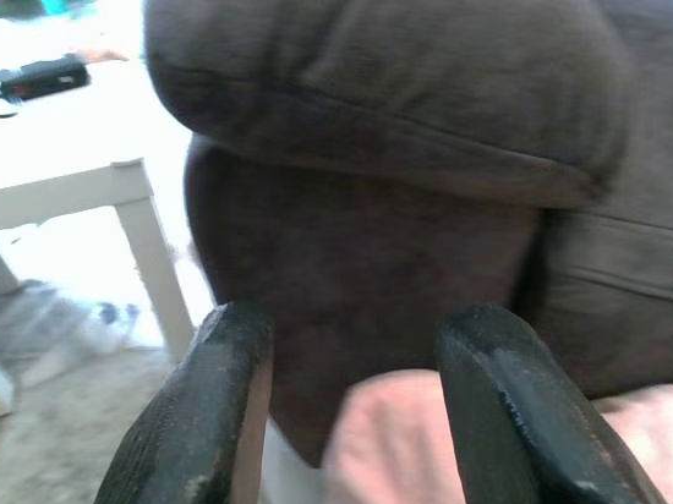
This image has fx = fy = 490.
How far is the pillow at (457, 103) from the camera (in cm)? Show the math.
Actual size ≈ 21.1 cm
Opposite edges: (165, 103), (627, 103)
Size in pixels = 627 - 165 = 462 px
Depth = focal length · actual size / size in pixels = 490 · 21.1 / 462 = 22.4 cm
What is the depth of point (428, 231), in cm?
29.7
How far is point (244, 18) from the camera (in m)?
0.187
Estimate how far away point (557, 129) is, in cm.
21.9
